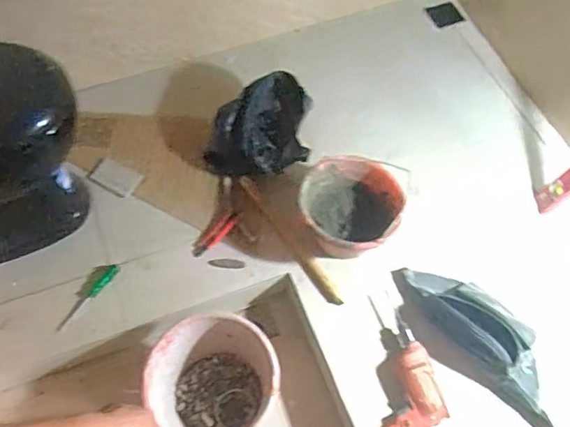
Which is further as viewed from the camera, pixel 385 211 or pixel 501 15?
pixel 501 15

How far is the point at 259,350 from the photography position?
1.367 meters

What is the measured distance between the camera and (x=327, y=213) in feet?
4.532

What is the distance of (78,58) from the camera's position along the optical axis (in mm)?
1684

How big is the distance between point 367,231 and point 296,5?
0.811 meters

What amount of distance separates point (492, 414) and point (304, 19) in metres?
1.262

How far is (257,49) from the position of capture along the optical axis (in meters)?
1.801

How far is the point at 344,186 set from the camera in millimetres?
1367

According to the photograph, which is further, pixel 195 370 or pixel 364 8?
pixel 364 8

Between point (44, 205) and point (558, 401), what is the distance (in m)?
1.309

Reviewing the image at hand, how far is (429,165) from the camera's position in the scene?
5.289 ft

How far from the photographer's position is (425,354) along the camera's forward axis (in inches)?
47.16

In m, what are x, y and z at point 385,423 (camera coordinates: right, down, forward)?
(0.217, 0.450, 1.178)

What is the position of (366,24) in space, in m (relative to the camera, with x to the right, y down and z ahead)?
(0.288, -0.671, 1.943)

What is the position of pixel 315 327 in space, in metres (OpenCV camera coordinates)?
(0.074, 0.278, 1.338)

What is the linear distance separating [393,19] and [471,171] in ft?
2.182

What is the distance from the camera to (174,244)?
140.9 cm

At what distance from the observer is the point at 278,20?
1.744m

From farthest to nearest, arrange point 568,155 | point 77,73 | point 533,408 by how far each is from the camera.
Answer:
point 77,73 → point 568,155 → point 533,408

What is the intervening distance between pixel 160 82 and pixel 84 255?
68.1 cm

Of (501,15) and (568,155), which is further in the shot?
(501,15)

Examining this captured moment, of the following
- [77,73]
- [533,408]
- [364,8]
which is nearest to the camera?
[533,408]

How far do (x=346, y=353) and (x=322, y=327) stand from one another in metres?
0.084
